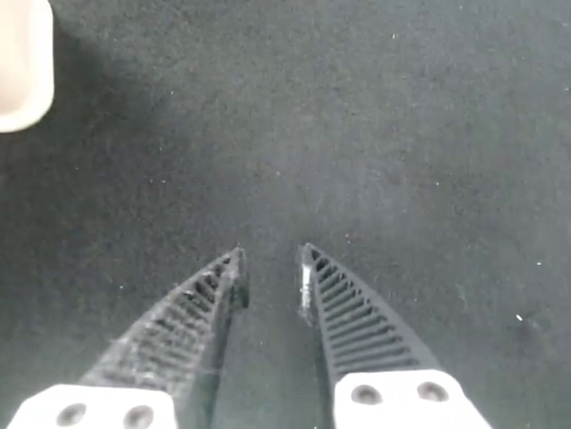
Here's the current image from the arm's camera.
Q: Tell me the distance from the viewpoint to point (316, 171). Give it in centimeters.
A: 18.6
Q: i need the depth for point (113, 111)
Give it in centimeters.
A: 17.5
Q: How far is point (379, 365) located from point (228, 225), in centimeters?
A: 9.9
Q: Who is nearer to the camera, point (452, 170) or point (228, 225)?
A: point (228, 225)
